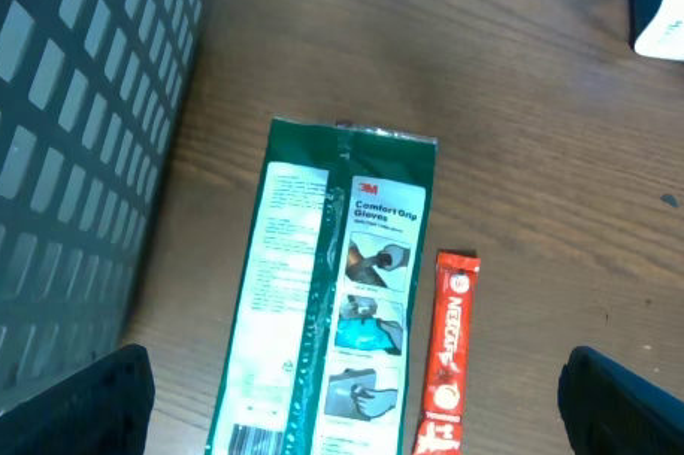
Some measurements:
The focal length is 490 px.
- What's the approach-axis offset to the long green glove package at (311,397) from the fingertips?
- 17.5 cm
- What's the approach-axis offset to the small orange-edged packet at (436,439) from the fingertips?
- 16.4 cm
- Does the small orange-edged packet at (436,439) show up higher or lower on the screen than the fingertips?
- Lower
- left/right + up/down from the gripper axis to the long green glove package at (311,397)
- Left by 2.9 cm and down by 20.3 cm
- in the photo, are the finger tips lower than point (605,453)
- No
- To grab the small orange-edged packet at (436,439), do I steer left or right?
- Right
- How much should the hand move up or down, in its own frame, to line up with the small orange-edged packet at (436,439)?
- Down by 23.2 cm
